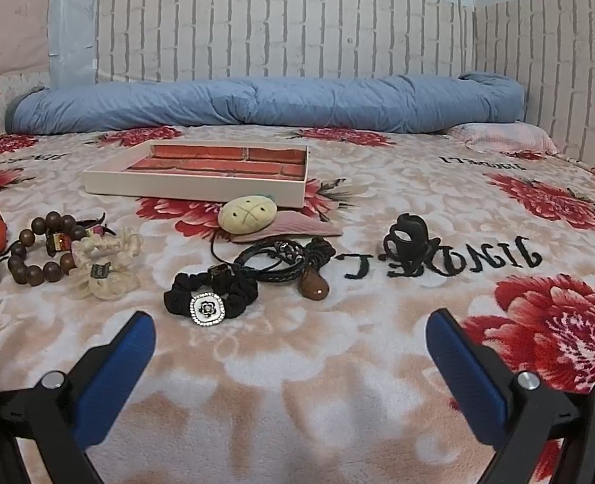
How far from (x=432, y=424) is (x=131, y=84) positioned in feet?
4.148

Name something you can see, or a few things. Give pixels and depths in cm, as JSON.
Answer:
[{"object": "charm", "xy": [211, 294], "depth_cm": 21.8}, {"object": "pineapple plush clip", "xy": [246, 212], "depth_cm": 31.6}, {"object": "brown pendant", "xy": [314, 286], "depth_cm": 26.3}]

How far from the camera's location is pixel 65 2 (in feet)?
3.108

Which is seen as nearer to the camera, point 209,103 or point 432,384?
point 432,384

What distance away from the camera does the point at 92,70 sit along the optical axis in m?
1.161

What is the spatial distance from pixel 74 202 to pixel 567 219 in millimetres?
790

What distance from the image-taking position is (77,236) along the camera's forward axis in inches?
10.78

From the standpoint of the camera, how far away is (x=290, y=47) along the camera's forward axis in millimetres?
1239

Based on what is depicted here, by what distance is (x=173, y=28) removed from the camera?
114.0 centimetres

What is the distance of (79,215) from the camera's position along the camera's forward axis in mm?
361

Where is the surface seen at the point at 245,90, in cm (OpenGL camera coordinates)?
(-16.6, 48.2, -95.8)

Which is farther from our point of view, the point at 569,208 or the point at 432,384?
the point at 569,208

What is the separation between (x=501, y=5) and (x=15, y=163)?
1871 mm

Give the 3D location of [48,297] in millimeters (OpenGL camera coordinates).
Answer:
(-209, -52, -215)

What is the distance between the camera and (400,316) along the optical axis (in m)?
0.230

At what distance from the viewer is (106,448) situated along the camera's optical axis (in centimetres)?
11.5

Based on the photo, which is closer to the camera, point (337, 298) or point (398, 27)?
point (337, 298)

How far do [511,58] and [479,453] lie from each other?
1.479 m
